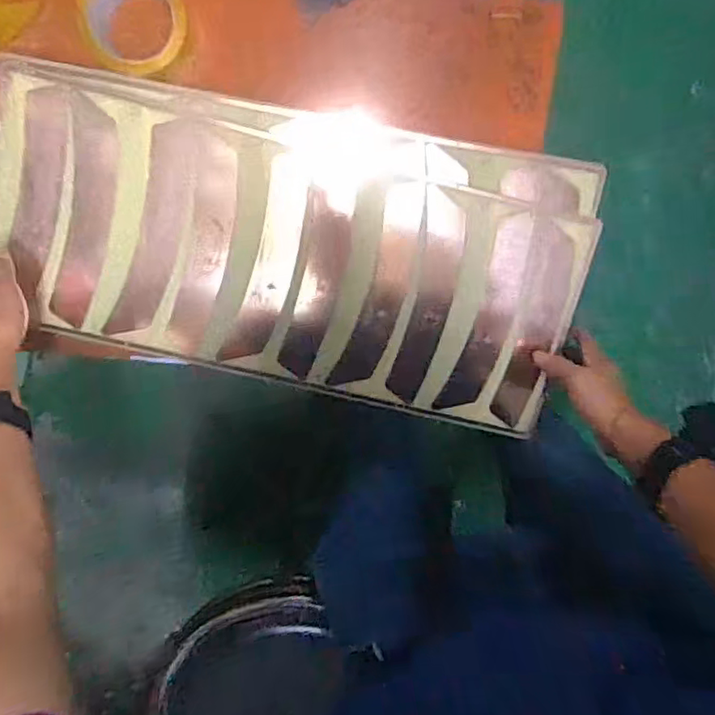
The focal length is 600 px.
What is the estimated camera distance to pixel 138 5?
21.22 inches

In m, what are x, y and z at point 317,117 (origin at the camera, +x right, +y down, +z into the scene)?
(-0.043, -0.253, 0.613)

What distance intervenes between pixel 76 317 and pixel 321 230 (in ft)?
0.894

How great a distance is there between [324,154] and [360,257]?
4.42 inches

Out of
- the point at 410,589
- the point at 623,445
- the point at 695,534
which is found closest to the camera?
the point at 695,534

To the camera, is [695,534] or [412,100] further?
[412,100]

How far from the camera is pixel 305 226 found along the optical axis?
2.023 ft

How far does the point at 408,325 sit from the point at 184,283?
0.803 feet

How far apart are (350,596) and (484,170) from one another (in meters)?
0.506

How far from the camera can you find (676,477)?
1.660ft

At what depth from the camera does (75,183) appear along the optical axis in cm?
58.7

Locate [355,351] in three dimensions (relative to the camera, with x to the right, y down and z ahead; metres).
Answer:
(-0.002, -0.008, 0.659)

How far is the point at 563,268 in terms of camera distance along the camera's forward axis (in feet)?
2.135

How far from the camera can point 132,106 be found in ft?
1.861

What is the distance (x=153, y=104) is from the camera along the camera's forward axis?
22.46 inches

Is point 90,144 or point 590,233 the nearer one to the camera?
point 90,144

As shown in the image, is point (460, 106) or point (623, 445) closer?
point (623, 445)

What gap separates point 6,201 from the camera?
0.583m

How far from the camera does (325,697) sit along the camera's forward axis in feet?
2.216

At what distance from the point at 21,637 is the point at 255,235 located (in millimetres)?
400

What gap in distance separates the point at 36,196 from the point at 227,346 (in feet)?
0.800

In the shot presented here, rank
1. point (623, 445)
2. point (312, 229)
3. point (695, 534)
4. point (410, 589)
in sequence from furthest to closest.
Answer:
point (410, 589)
point (312, 229)
point (623, 445)
point (695, 534)

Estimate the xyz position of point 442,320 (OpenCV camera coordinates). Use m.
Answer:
(0.093, -0.042, 0.657)
